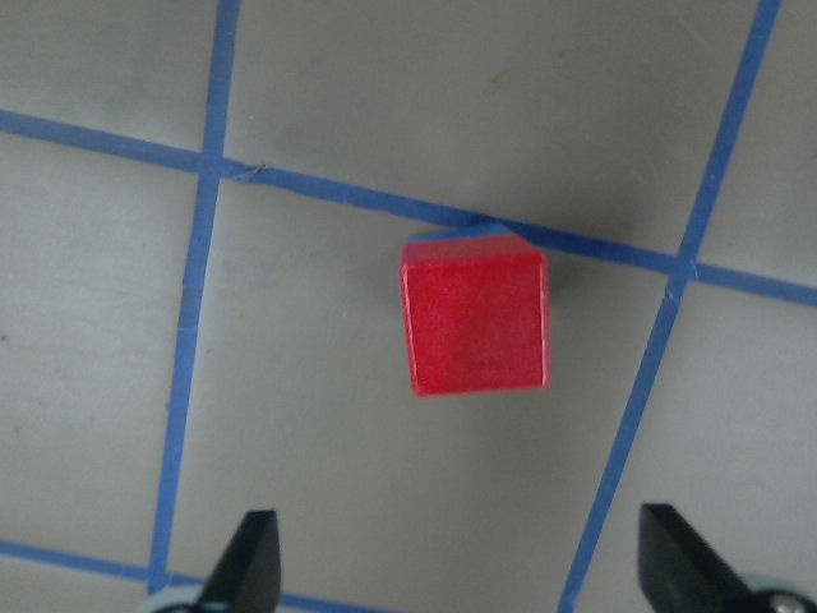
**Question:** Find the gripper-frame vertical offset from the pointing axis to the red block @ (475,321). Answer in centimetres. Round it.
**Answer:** Go 5 centimetres up.

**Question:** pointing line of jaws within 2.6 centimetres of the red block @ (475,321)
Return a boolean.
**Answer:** False

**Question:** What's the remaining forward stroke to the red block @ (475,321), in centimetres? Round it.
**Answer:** Looks like 5 centimetres.

